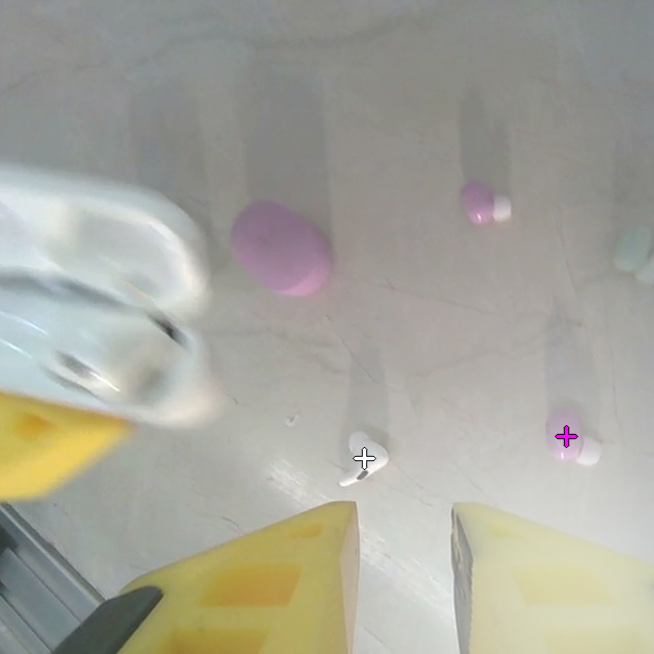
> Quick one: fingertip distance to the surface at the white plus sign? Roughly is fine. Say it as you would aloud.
Nineteen centimetres
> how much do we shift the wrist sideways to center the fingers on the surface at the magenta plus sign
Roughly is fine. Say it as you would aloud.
Seven centimetres right
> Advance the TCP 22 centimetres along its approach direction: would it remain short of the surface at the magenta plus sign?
No
